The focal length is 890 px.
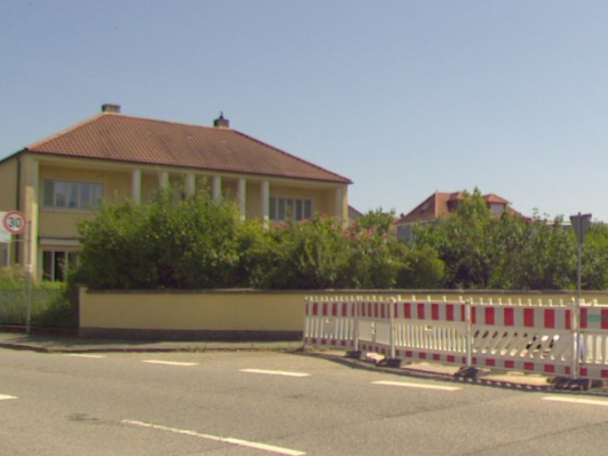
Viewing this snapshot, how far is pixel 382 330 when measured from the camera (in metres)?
15.0

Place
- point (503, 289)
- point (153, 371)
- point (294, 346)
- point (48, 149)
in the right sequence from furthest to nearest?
point (48, 149) → point (503, 289) → point (294, 346) → point (153, 371)

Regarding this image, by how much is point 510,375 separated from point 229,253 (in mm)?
10437

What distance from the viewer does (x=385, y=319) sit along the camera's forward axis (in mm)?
14756

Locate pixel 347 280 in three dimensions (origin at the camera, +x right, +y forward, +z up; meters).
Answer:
(1.05, 20.97, -1.20)

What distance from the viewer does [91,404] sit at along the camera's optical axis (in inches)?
434

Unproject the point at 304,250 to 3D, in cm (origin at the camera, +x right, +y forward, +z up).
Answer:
(6, 2073, -51)

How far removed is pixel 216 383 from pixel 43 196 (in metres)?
31.0

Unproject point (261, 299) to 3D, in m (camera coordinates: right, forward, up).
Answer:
(-0.90, 20.76, -1.59)

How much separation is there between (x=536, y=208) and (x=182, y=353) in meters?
9.10

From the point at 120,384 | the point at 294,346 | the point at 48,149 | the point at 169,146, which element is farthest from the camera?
the point at 169,146

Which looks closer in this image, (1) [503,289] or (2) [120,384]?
(2) [120,384]

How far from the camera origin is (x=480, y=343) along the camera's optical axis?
61.5 ft

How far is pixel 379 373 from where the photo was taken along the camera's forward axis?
1347cm

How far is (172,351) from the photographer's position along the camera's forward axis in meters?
19.2

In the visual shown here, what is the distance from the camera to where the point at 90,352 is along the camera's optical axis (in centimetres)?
2001

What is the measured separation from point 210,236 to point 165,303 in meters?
1.90

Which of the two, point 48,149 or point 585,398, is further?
point 48,149

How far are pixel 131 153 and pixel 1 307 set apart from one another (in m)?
14.6

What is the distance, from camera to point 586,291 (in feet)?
71.5

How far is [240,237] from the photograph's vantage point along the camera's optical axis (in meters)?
21.8

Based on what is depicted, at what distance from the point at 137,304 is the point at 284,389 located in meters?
11.2
